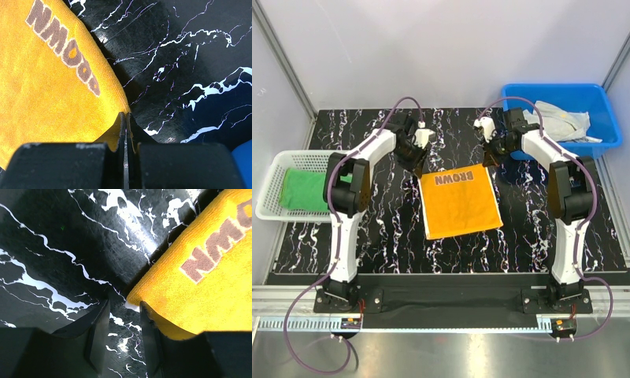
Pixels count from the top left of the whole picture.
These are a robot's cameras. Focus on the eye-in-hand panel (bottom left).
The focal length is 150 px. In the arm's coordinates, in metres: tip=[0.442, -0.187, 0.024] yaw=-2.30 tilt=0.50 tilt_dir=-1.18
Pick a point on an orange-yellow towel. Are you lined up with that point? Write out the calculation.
Orange-yellow towel: pixel (205, 295)
Spot straight below the gripper: (122, 299)
Error right in the image ~ 0.091 m
Error up in the image ~ 0.000 m
Image right, in the arm's axes = (cos(yaw), sin(yaw)) = (cos(-2.30), sin(-2.30)) = (-0.666, -0.746)
Image up, in the arm's axes = (-sin(yaw), cos(yaw)) = (0.746, -0.666)
Move = error right * image right + error up * image up = 0.091 * (-0.666, -0.746) + 0.000 * (0.746, -0.666) = (-0.061, -0.068) m
Goal = tip + move = (0.442, -0.187) + (-0.061, -0.068) = (0.381, -0.255) m
Length of the move = sqrt((-0.061)**2 + (-0.068)**2) = 0.091 m
Lined up (within 0.02 m)? 0.091 >= 0.02, so no
